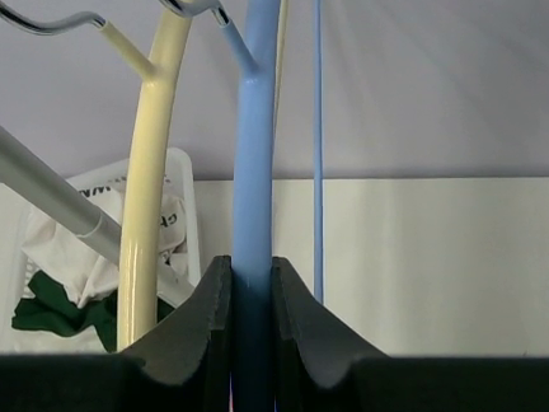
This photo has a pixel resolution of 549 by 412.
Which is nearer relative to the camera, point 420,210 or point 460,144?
point 460,144

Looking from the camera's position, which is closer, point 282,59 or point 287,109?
point 282,59

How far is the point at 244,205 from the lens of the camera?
133mm

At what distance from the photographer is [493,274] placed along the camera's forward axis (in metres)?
0.55

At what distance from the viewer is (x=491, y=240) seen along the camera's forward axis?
0.56 meters

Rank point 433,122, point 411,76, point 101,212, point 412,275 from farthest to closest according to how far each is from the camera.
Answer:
point 412,275 > point 433,122 > point 411,76 > point 101,212

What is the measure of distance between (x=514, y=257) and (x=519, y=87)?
7.61 inches

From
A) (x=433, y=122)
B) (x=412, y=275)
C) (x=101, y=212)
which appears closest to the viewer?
(x=101, y=212)

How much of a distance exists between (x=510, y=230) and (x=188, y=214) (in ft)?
1.20

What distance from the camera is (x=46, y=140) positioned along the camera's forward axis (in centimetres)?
70.5

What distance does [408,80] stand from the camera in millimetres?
470

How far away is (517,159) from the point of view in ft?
1.84

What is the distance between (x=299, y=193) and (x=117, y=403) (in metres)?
0.64

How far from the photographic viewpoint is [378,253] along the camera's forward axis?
0.60 m

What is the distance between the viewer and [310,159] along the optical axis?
63.6cm

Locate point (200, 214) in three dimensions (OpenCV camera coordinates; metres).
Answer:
(-0.105, 0.012, 0.699)

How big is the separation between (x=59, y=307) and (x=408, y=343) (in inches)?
15.70

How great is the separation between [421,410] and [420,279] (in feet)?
1.85

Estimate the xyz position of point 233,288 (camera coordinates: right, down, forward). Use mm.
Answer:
(-10, 20, 120)

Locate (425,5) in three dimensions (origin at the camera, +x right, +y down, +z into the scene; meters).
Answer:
(0.117, -0.156, 0.387)

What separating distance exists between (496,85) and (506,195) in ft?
0.56

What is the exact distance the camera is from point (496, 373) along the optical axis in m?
0.03

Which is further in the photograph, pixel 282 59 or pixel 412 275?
pixel 412 275
